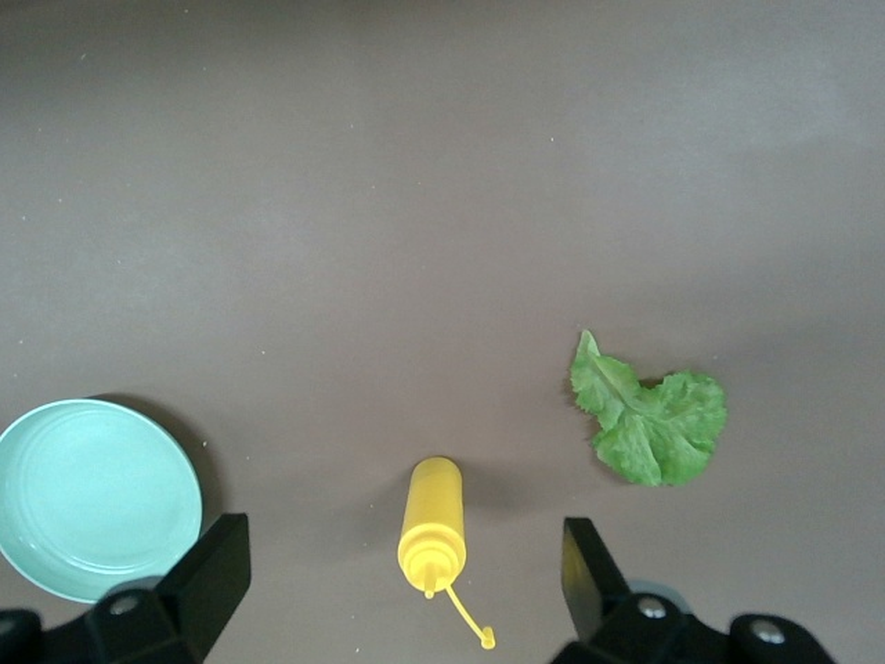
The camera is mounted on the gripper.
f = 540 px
Input: To tow the lettuce leaf farther from the yellow squeeze bottle at x=432, y=552, which way should the robot drag it, right or left?
Output: right
Input: Sliding the lettuce leaf away from the yellow squeeze bottle at x=432, y=552? Push it left or right, as the camera sees it?
Output: right
Input: If detections are sorted by top-left-origin y in ascending order, which comes first, the lettuce leaf or the yellow squeeze bottle at x=432, y=552?
Output: the lettuce leaf
